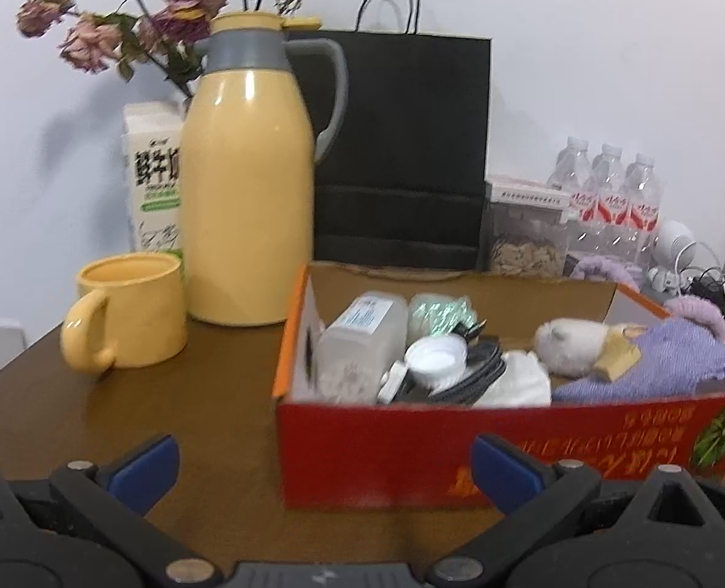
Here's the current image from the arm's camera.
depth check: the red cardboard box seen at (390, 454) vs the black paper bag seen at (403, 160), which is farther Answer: The black paper bag
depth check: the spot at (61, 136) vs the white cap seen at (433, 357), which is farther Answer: The spot at (61, 136)
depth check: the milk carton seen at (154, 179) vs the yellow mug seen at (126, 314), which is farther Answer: The milk carton
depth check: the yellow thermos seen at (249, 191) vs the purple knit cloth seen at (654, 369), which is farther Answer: The yellow thermos
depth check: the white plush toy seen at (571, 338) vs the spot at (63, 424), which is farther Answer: The white plush toy seen at (571, 338)
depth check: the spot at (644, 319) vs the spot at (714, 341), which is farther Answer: The spot at (644, 319)
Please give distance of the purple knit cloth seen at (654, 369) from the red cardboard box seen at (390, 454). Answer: Roughly 17.9 centimeters
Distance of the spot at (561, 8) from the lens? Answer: Roughly 55.3 centimeters
